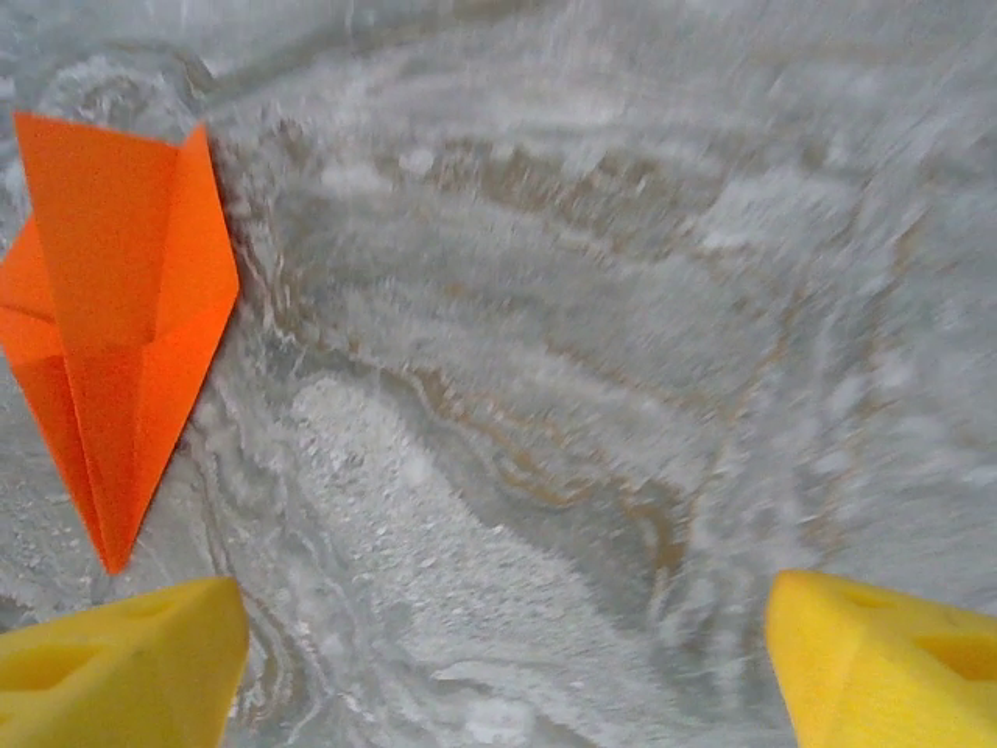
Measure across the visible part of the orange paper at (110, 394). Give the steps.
Actual size ≈ 19.1 cm
Edge pixels: (99, 554), (129, 136)
Apparent size = √((129 - 99)² + (554 - 136)²) = 419 px
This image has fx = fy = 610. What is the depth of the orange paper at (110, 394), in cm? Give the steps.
Distance = focal length × actual size / apparent size = 610 × 19.1 / 419 = 27.8 cm
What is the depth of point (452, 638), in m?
0.22
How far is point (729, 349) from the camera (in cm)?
21.5
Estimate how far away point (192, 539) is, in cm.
25.7
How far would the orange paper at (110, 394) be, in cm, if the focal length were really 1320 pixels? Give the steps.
Distance = focal length × actual size / apparent size = 1320 × 19.1 / 419 = 60.2 cm
